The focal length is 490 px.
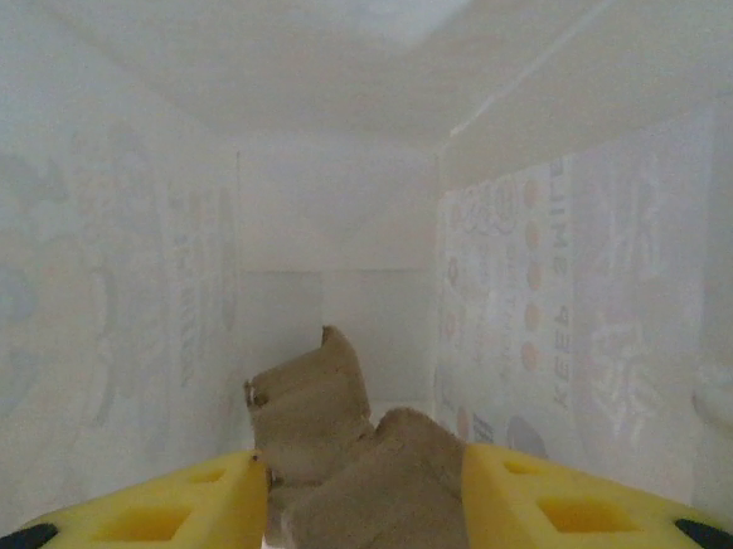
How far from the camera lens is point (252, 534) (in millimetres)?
83

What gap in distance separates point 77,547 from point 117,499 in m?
0.012

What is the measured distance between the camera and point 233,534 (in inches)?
2.83

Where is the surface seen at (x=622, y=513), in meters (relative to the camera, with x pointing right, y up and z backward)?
(0.035, -0.032, -0.066)

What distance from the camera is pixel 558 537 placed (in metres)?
0.060

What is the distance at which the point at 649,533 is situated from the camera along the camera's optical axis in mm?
60

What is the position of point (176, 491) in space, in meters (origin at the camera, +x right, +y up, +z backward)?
(-0.028, -0.033, -0.072)

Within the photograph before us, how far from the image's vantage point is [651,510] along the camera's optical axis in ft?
0.214

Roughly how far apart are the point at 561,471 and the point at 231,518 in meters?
0.052

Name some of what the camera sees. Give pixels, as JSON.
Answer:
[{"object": "brown cardboard cup carrier", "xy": [345, 485]}]

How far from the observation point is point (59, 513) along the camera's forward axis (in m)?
0.066

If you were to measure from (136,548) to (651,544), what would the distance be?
0.062 metres

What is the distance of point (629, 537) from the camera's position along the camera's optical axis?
0.196 ft

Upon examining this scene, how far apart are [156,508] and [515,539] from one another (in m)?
0.051

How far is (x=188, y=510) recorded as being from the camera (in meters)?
0.069
